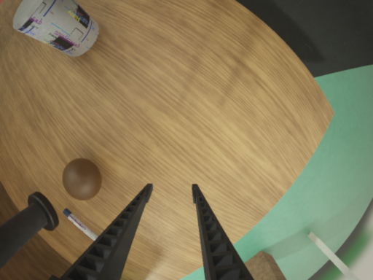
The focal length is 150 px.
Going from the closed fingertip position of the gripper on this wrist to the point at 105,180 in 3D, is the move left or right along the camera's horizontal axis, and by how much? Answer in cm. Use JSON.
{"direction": "left", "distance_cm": 10.3}

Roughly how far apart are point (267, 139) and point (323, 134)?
0.131 m

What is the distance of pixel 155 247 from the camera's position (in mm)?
213

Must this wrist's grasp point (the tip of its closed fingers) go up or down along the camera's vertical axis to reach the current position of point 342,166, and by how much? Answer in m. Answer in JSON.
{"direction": "down", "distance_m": 0.293}

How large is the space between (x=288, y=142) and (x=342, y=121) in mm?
1941

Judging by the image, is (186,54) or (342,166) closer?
(186,54)

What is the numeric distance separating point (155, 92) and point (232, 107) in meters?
0.097

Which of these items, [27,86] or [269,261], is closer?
[27,86]

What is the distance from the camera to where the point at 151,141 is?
18.7 cm

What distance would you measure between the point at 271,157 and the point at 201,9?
0.240 meters

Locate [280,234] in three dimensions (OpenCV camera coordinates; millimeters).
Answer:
(1081, 1081, 1272)

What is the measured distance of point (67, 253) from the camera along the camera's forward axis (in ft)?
0.724

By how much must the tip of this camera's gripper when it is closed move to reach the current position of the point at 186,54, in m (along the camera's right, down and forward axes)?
(0.015, -0.158, 0.019)

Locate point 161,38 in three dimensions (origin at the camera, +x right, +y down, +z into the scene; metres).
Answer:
(-0.033, -0.134, 0.168)

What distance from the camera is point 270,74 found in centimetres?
17.8

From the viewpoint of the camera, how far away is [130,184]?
195 mm

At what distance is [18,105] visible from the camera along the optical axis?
6.67 inches

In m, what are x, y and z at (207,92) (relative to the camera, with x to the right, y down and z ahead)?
(0.026, -0.058, 0.181)

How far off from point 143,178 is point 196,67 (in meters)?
0.160

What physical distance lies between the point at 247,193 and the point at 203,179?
71 mm

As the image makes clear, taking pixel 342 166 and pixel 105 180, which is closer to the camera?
pixel 105 180

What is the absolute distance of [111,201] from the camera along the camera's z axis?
0.651 ft

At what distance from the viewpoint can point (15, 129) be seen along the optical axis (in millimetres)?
176

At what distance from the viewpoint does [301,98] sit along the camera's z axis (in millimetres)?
183

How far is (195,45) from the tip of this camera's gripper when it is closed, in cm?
17.4
